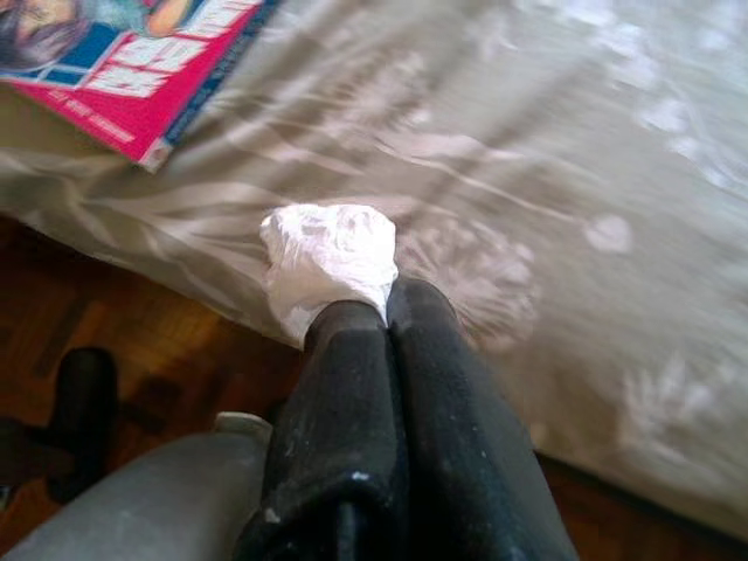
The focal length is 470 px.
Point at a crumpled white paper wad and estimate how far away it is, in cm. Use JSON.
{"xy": [329, 261], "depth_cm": 9.3}
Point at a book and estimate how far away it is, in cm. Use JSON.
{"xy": [129, 57], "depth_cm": 23.7}
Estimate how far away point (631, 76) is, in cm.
25.7
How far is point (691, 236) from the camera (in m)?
0.26
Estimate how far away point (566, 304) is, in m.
0.26
